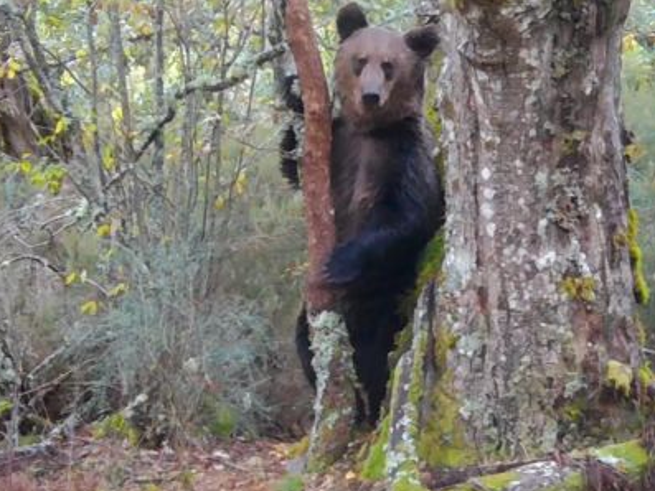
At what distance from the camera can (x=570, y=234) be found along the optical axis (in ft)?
19.2

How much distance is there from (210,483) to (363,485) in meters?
1.49

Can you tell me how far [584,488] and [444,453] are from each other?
771mm

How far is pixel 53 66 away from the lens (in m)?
9.13

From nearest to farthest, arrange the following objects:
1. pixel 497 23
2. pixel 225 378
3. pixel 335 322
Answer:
pixel 497 23, pixel 335 322, pixel 225 378

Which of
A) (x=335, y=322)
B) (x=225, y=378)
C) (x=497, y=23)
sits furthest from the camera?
(x=225, y=378)

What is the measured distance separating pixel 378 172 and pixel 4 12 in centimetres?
273

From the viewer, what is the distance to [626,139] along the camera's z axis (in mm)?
6314

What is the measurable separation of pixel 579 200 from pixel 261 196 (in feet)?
15.6

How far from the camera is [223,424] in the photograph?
8.64 metres

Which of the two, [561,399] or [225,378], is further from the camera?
[225,378]

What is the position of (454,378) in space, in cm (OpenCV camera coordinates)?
(57, 60, 606)

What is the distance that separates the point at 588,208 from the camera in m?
5.85

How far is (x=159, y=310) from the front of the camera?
8.20 metres

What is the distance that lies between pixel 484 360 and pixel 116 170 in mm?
3495

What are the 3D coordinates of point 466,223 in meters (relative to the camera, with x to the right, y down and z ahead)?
(0.61, -0.10, 5.99)

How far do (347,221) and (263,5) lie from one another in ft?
4.93

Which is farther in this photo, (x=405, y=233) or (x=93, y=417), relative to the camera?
(x=93, y=417)

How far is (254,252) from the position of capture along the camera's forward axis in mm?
9946

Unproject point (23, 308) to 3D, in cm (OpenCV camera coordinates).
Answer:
(-204, 43, 924)

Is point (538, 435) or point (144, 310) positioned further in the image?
point (144, 310)

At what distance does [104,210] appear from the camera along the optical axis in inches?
334

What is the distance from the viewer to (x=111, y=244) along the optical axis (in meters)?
8.61
